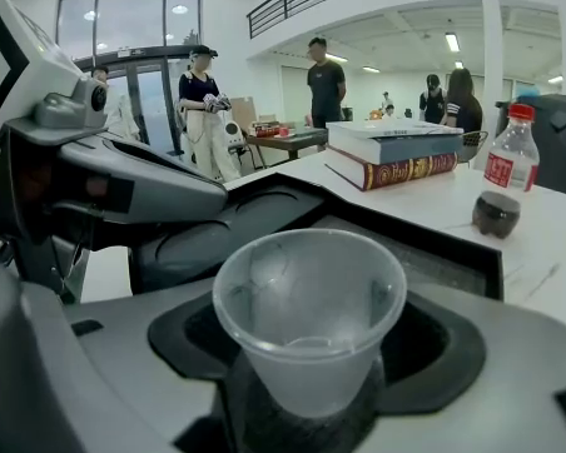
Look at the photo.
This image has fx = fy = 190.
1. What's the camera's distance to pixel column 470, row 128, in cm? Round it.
I'd estimate 91 cm.
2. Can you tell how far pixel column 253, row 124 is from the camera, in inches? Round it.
Approximately 58 in.
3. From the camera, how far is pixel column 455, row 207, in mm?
Its depth is about 221 mm.
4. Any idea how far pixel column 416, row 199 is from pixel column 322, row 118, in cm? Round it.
I'd say 208 cm.
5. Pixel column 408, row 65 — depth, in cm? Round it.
It's about 350 cm away.
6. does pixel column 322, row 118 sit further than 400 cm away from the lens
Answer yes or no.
No
